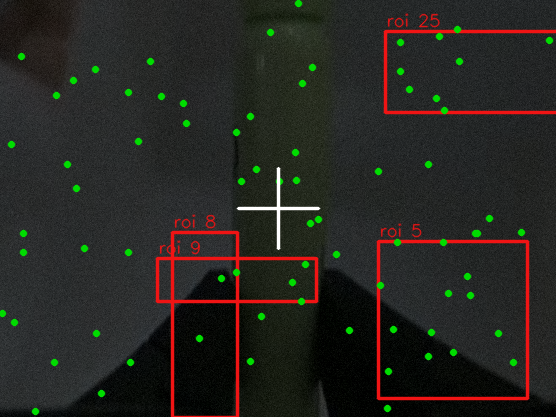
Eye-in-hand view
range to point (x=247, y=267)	3.6 in
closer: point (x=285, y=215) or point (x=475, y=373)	point (x=475, y=373)
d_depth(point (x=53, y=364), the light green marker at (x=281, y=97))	4.1 in
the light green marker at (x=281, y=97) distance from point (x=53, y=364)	6.0 in
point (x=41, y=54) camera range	7.5 in
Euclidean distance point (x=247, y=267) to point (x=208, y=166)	3.8 in
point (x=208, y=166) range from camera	7.1 in
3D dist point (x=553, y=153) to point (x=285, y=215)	4.3 in
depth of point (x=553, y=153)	6.5 in
